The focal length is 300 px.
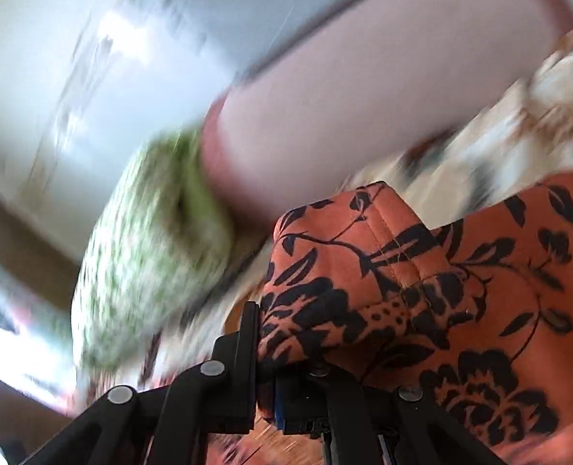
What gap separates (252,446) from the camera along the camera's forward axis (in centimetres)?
24.1

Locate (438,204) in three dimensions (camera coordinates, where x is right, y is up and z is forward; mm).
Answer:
(160, 29, 285)

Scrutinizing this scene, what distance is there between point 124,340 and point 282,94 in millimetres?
527

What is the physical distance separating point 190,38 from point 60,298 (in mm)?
1029

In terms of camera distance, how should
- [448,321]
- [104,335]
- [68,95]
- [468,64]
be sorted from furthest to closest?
1. [68,95]
2. [104,335]
3. [468,64]
4. [448,321]

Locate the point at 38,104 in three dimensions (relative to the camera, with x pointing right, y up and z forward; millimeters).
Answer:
(-764, 407, 628)

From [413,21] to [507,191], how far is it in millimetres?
276

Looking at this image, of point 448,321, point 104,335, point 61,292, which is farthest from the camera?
point 61,292

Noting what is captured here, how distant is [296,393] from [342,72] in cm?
41.4

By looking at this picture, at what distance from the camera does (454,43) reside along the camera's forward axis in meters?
0.31

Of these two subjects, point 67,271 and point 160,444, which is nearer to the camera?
point 160,444

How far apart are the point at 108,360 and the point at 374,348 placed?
2.149 feet

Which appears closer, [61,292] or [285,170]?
[285,170]

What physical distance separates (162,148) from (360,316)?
615 millimetres

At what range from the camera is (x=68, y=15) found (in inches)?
18.52

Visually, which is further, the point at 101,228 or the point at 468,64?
the point at 101,228

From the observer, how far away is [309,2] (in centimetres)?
39.3

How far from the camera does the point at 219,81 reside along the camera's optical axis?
632 mm

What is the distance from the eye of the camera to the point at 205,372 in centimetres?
7.4

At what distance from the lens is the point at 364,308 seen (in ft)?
0.28

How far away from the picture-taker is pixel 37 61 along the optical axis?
0.54 metres

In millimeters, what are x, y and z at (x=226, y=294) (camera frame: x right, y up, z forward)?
(-91, -95, 447)

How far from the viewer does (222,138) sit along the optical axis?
479mm
